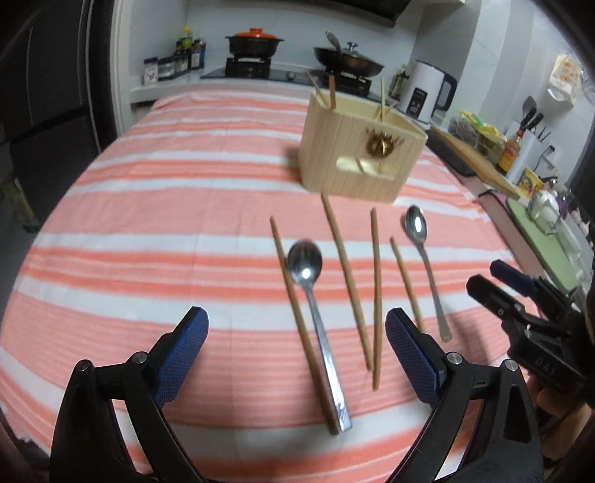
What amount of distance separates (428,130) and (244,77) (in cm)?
67.2

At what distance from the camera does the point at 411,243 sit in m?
0.290

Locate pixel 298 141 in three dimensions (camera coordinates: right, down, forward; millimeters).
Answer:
(7, -210, 430)

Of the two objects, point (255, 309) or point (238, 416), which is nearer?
point (238, 416)

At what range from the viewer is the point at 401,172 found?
297 millimetres

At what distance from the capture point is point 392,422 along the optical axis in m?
0.137

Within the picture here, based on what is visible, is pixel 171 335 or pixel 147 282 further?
pixel 147 282

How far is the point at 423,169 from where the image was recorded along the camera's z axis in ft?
1.546

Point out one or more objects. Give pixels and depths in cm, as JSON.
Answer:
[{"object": "box", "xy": [357, 152], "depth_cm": 27.0}]

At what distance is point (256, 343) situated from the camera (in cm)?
17.4

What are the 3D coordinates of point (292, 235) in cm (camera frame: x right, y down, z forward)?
(-0.4, -1.2, 25.9)

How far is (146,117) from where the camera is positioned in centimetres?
46.1

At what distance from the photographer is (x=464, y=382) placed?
50 millimetres

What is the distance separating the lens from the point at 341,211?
303 millimetres

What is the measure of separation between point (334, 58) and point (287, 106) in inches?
15.32

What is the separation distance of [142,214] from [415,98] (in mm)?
899

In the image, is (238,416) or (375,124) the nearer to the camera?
(238,416)

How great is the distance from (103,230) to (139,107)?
67.8 cm
